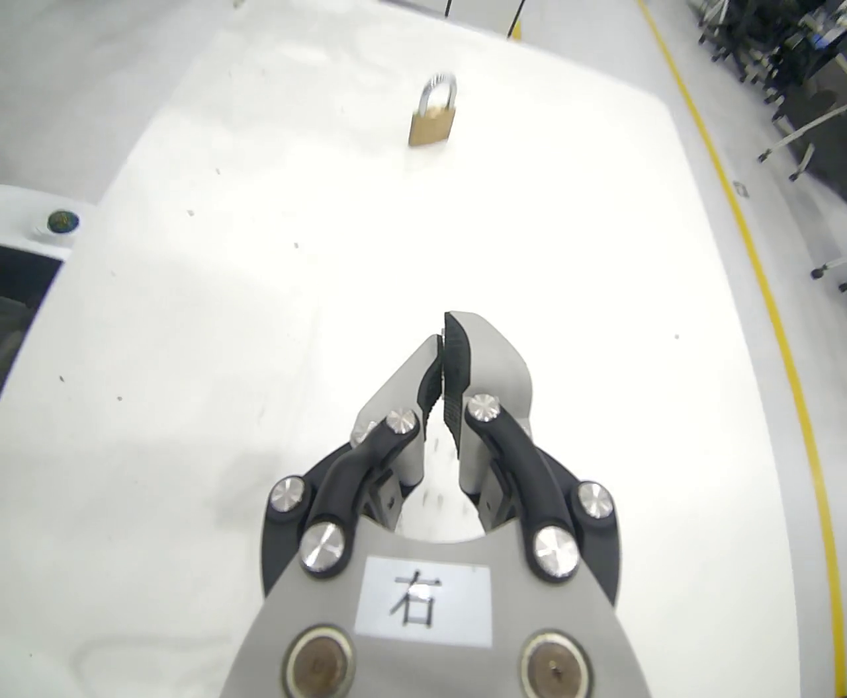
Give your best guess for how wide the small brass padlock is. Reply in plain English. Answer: To fit around the small brass padlock, the fingers should spread 36 millimeters.
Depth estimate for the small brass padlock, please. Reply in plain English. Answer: Judging by eye, the small brass padlock is 291 millimeters from the camera.
